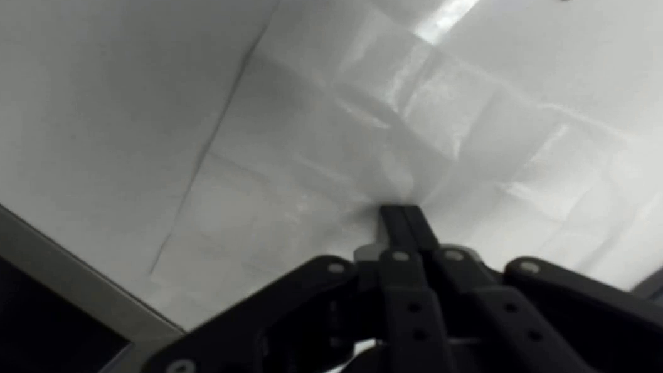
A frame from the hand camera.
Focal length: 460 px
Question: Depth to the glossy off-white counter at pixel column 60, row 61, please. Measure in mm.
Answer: The glossy off-white counter at pixel column 60, row 61 sits about 143 millimetres away.

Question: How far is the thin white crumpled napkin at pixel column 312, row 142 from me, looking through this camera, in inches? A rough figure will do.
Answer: I'd say 6 inches.

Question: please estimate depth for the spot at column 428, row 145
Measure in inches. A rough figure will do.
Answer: I'd estimate 6 inches.

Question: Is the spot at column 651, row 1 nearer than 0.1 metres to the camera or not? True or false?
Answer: false

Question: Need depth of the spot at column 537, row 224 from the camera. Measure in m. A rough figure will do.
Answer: Looks like 0.18 metres.

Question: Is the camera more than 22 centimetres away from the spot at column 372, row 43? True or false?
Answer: false

